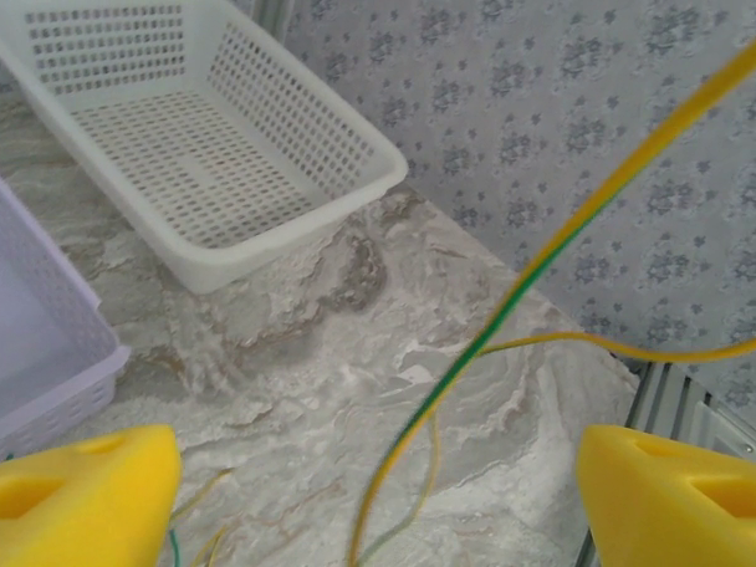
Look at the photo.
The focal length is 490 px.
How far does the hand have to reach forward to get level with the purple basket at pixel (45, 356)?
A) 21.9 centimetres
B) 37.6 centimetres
A

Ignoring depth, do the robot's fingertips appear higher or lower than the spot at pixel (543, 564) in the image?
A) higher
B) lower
A

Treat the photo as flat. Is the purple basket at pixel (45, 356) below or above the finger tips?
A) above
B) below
A

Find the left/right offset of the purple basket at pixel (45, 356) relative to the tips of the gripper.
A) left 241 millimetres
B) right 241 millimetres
A

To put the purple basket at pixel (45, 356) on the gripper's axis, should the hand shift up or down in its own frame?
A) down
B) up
A

